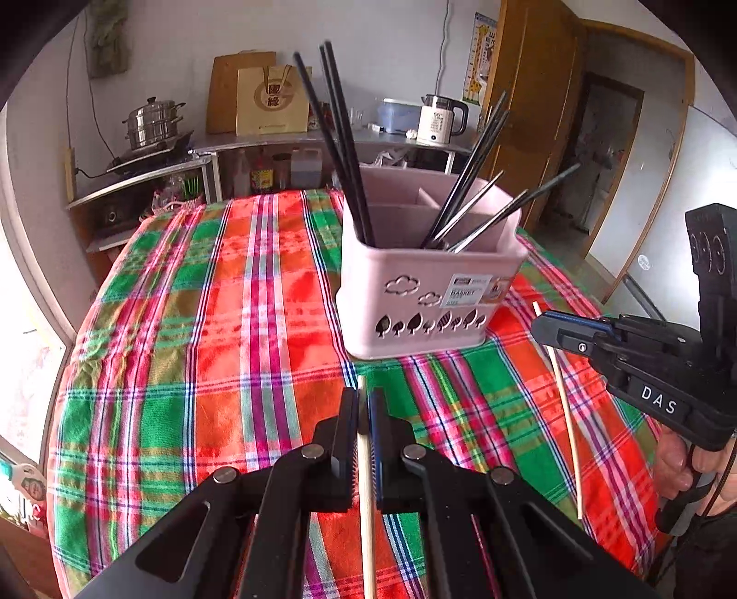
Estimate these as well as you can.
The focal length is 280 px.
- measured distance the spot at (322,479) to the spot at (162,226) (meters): 0.503
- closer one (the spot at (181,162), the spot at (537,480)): spot at (537,480)
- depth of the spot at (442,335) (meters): 0.258
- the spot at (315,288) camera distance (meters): 0.302
